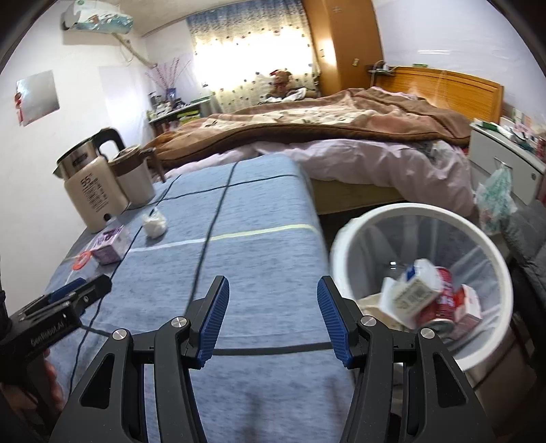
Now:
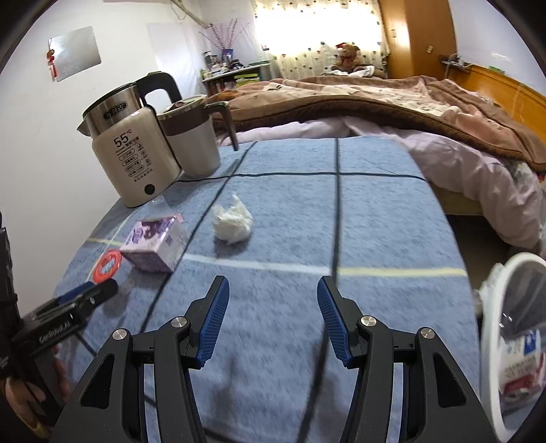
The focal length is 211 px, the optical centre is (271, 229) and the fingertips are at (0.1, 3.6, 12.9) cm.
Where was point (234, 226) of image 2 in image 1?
[153, 225]
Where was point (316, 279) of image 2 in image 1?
[197, 245]
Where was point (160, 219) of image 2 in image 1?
[114, 229]
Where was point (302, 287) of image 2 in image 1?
[188, 250]
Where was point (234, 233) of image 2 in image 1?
[154, 229]
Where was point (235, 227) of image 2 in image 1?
[154, 225]
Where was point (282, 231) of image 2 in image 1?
[183, 225]
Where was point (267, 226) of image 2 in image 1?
[176, 225]
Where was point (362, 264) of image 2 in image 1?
[224, 233]
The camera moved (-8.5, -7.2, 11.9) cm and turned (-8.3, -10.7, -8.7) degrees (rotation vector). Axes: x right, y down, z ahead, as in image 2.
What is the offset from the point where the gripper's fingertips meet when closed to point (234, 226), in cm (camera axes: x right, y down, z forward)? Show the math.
Same point in image 1: (153, 225)
Lens distortion: too large to triangulate
Depth by eye ~ 19.9 cm
Right of the camera = (x - centre x) * depth / focal length = (234 - 271) * 19.9 / 211 = -3.5 cm
Down from the camera = (y - centre y) * depth / focal length = (226 - 229) * 19.9 / 211 = -0.3 cm
Offset = (right, down, depth) - fingertips = (-3.5, -0.3, 19.9) - (0.1, 3.6, 12.9) = (-3.6, -3.9, 7.0) cm
Between the fingers? no
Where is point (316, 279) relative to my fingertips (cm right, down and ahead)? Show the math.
Same point in image 1: (197, 245)
Lens distortion: too large to triangulate
Depth by eye ~ 16.9 cm
Right of the camera ~ 3.8 cm
Down from the camera ~ 4.1 cm
Offset = (right, down, depth) - fingertips = (3.8, 4.1, 16.9) - (0.1, 3.6, 12.9) = (3.7, 0.5, 4.0) cm
Between the fingers? no
